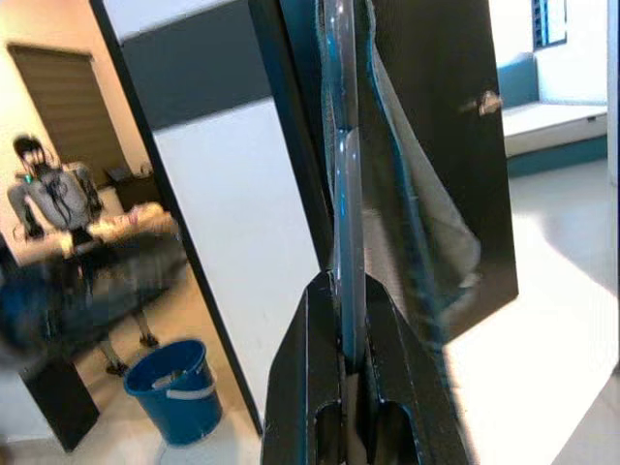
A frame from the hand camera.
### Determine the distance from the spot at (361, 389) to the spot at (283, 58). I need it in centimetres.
96

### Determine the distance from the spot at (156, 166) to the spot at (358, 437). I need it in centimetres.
106

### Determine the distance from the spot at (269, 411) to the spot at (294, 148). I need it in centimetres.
94

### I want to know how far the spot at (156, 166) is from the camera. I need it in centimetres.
102

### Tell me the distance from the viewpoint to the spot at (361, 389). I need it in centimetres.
7

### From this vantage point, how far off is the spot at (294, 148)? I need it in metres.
0.98

